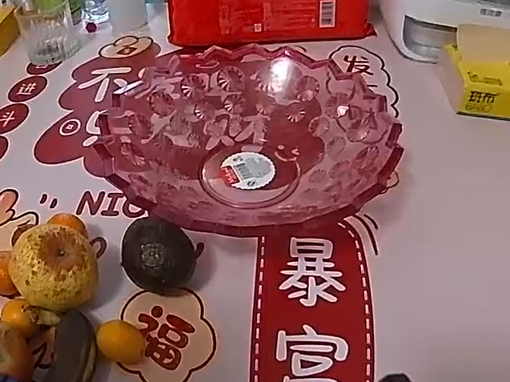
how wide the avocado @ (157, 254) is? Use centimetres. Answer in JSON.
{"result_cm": 6.2}
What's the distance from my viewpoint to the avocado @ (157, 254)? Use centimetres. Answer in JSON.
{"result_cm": 36.9}
